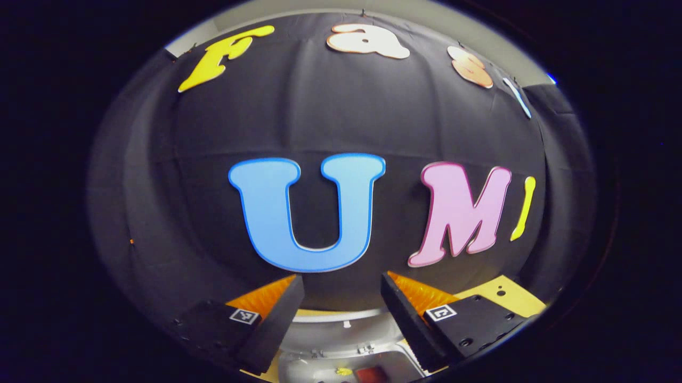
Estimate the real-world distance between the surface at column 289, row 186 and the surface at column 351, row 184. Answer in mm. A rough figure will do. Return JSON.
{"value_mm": 129}
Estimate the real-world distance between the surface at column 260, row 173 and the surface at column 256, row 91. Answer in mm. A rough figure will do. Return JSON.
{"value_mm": 222}
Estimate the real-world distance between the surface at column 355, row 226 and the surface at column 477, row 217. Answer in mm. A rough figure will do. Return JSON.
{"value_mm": 365}
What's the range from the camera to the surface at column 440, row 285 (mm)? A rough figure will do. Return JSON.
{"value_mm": 458}
